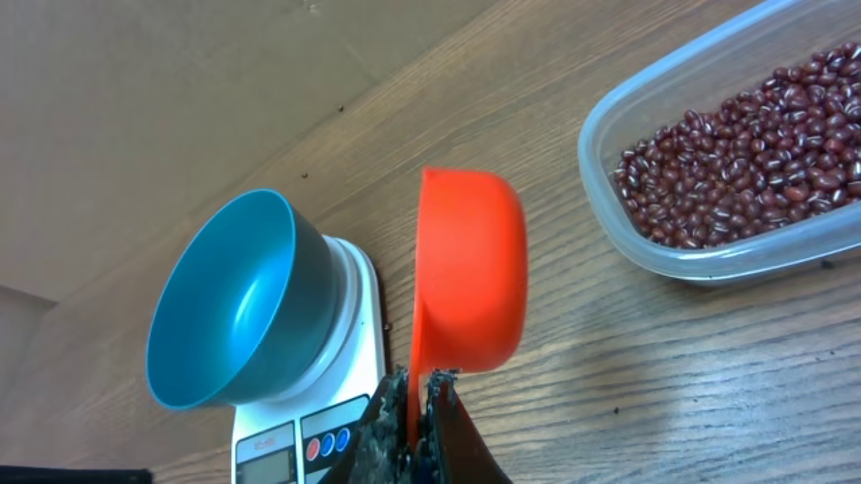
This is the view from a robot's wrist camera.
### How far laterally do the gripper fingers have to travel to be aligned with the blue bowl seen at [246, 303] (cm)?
left by 16.4 centimeters

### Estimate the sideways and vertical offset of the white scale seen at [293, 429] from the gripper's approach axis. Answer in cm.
left by 10.0 centimeters; down by 19.1 centimeters

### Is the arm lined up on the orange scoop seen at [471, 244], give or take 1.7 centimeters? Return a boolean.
false

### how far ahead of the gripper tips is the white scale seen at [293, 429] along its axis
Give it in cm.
16.3 centimeters

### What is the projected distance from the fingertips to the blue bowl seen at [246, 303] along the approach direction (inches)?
10.2 inches

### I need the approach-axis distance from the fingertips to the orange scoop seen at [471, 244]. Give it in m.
0.015 meters

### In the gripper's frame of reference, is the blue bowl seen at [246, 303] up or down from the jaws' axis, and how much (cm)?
down by 14.3 centimeters

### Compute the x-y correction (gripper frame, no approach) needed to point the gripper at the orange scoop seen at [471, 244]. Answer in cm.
right by 1.0 centimeters; up by 3.0 centimeters

